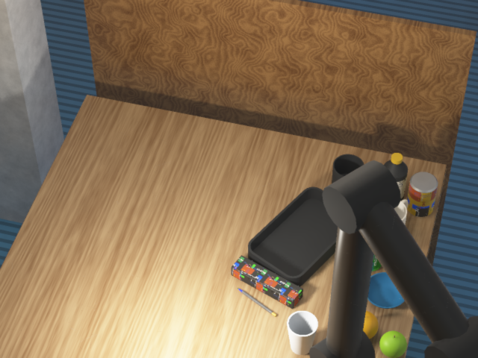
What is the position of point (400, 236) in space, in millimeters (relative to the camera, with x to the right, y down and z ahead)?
(308, 110, 2329)

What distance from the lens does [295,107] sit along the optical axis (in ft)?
11.660

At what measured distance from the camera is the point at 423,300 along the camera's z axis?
90.45 inches

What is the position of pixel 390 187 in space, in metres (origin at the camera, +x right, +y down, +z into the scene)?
(0.291, 0.017, 2.357)

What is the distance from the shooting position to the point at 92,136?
11.520ft

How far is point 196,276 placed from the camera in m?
3.186

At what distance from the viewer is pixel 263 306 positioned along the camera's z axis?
3.114 metres

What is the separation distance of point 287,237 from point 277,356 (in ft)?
1.217

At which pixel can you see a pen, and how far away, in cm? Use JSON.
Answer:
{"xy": [258, 303], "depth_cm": 312.0}

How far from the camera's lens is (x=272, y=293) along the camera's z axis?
3121mm

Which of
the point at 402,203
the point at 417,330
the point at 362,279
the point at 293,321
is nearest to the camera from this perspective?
the point at 362,279

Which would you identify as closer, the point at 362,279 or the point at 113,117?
the point at 362,279

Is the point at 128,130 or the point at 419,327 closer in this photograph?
the point at 128,130

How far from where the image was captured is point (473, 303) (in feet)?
13.572

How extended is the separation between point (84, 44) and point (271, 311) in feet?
7.219

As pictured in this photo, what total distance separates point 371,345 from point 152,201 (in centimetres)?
83.3

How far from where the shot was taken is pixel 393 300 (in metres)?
3.127

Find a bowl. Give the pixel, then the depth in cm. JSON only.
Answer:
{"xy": [384, 291], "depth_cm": 314.4}

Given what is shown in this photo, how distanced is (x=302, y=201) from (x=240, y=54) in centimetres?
46.3
